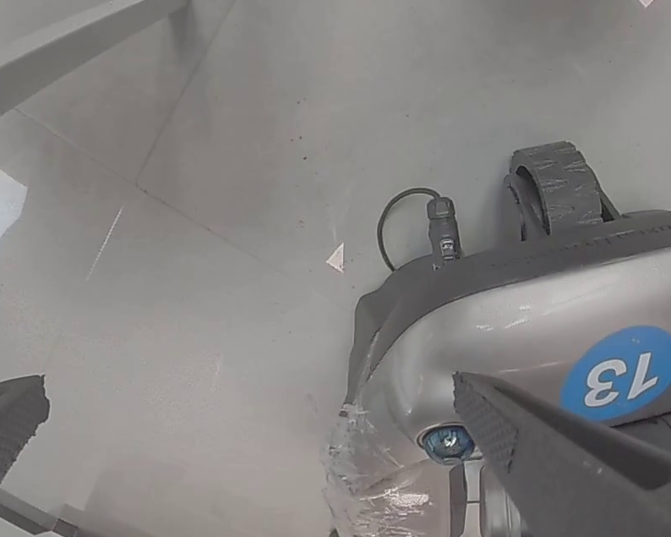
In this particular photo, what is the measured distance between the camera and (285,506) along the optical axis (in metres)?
1.221

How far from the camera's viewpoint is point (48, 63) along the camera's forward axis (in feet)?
0.574

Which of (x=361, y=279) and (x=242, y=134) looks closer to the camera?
(x=242, y=134)

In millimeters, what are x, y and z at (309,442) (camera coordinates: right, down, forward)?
(-44, 367, 925)

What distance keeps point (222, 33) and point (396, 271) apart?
344mm

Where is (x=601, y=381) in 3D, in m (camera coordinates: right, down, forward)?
(0.197, 0.088, 0.314)

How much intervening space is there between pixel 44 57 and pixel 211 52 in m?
0.258

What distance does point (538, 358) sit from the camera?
315 mm

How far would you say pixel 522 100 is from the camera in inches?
16.91

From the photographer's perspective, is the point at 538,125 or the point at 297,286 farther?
the point at 297,286

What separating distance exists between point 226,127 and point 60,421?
1.059 metres

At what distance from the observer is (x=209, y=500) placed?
1.249 meters

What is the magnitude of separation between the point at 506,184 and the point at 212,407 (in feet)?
2.268

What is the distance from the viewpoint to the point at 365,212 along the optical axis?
530mm

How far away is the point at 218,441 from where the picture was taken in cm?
96.8

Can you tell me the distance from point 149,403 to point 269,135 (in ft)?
2.284

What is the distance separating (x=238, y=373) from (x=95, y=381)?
360 millimetres

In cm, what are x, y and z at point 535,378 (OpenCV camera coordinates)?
(14.6, 8.3, 32.2)

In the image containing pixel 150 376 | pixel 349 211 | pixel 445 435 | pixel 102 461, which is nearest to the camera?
pixel 445 435

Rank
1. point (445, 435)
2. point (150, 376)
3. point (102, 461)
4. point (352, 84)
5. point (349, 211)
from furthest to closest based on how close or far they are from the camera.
point (102, 461) > point (150, 376) > point (349, 211) > point (352, 84) > point (445, 435)

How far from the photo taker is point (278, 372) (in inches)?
29.84

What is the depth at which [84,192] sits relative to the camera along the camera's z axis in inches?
20.82

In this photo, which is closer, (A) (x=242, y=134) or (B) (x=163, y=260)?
(A) (x=242, y=134)
